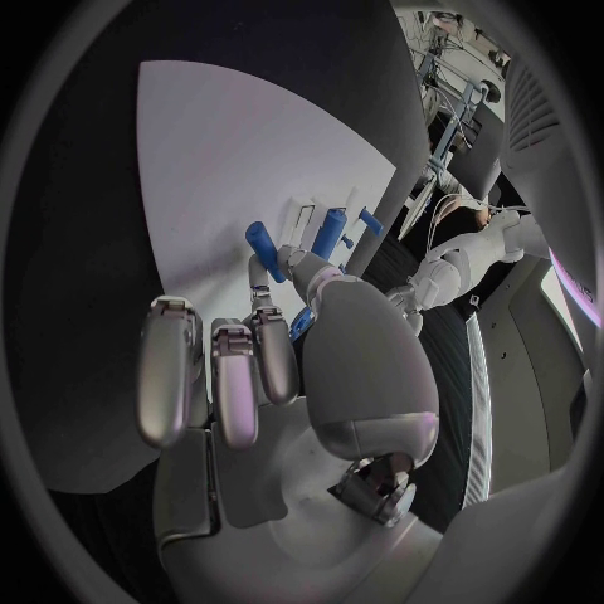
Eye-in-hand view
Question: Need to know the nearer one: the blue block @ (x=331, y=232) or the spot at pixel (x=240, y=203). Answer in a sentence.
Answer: From the camera's viewpoint, the closer of the blue block @ (x=331, y=232) and the spot at pixel (x=240, y=203) is the spot at pixel (x=240, y=203).

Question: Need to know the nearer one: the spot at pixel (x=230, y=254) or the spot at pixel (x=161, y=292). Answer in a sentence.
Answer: From the camera's viewpoint, the closer of the spot at pixel (x=230, y=254) and the spot at pixel (x=161, y=292) is the spot at pixel (x=161, y=292).

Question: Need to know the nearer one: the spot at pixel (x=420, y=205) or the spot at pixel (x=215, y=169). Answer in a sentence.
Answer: From the camera's viewpoint, the closer of the spot at pixel (x=420, y=205) and the spot at pixel (x=215, y=169) is the spot at pixel (x=215, y=169).

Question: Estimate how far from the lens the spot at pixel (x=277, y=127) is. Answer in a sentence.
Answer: In this image, the depth of the spot at pixel (x=277, y=127) is roughly 3.5 inches.

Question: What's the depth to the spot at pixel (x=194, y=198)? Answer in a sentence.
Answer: From where the picture was taken, the spot at pixel (x=194, y=198) is about 3.1 inches away.

